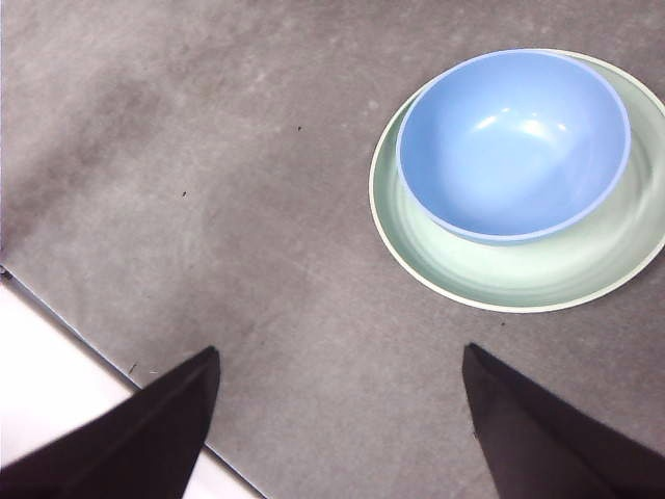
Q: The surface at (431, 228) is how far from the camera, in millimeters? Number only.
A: 348
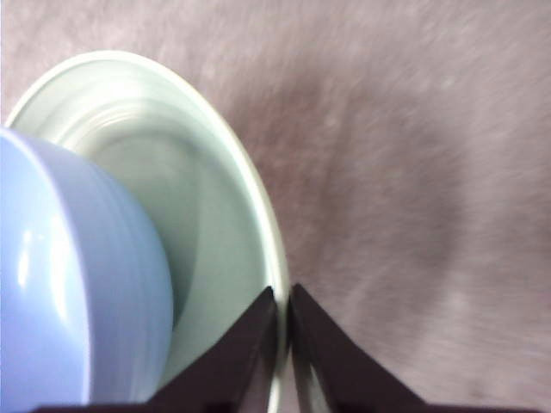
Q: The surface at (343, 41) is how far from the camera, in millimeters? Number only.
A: 262
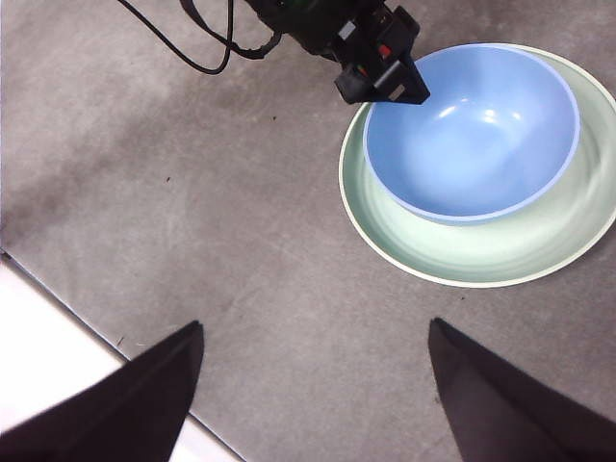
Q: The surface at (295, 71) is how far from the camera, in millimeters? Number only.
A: 433
